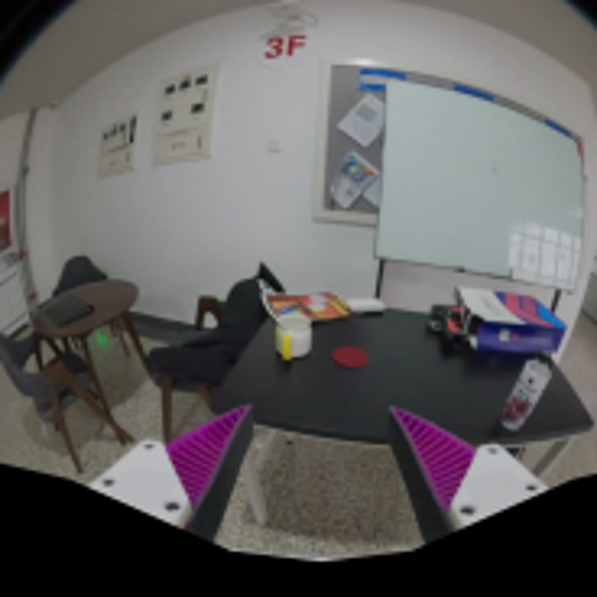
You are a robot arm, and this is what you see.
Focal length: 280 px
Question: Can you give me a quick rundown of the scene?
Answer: It's an indoor room with a black table in front of a whiteboard and a pinboard. The table has a whitish cup-like container, a red disc, a bottle, a colourful box and some printed material on it. Off to the left there's a small round table with chairs, and posters hang on the white wall.

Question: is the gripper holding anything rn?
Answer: No, the jaws are open and empty.

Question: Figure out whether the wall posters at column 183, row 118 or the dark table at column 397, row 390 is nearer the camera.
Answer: the dark table

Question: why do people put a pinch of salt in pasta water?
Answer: It seasons the pasta as it cooks.

